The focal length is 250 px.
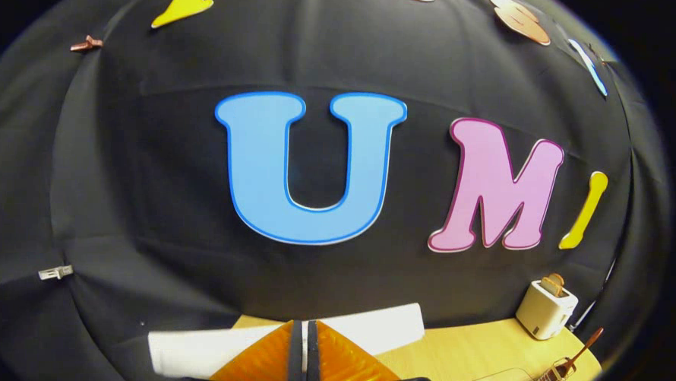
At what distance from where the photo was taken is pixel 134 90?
14.47 inches

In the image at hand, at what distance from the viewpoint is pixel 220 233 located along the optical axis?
1.491 feet

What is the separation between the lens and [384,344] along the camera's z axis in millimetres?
134

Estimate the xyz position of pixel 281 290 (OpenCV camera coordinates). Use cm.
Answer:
(-12.7, 26.4, 50.8)

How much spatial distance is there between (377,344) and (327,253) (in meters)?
0.34

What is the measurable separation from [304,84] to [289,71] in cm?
4.2

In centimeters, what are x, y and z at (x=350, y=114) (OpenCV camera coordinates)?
(2.5, -15.0, 40.5)

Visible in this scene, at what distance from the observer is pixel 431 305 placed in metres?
0.53

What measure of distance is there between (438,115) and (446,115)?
0.060 feet

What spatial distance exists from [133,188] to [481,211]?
77.4cm

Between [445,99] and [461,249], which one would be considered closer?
[445,99]

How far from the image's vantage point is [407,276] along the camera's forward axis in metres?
0.49

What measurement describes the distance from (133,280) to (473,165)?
859mm

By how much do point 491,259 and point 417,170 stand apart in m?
0.32

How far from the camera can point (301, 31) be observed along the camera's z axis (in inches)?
14.84

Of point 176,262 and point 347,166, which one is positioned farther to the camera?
point 176,262

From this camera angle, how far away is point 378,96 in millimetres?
399

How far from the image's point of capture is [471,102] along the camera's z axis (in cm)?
39.8

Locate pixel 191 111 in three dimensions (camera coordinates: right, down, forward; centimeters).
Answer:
(-27.8, -18.6, 39.1)

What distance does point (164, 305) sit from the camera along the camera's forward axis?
475 mm
